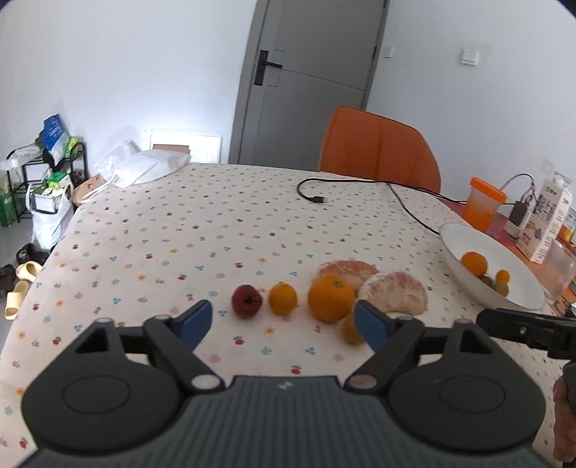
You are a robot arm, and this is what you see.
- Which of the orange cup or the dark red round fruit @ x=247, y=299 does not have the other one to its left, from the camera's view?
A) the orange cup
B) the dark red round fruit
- B
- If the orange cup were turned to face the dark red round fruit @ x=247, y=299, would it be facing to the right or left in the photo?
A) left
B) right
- A
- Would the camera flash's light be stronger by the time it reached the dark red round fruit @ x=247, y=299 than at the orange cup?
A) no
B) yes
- B
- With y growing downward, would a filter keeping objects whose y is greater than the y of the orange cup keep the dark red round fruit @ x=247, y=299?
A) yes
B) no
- A
